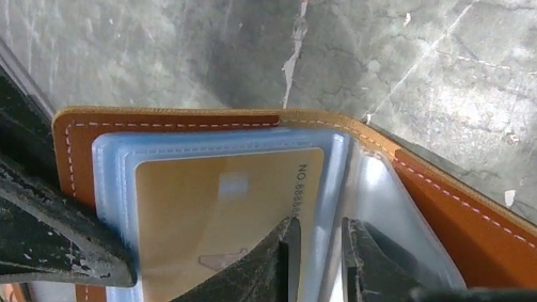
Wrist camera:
the gold-orange credit card separation from fingertips (centimetres): 3.5
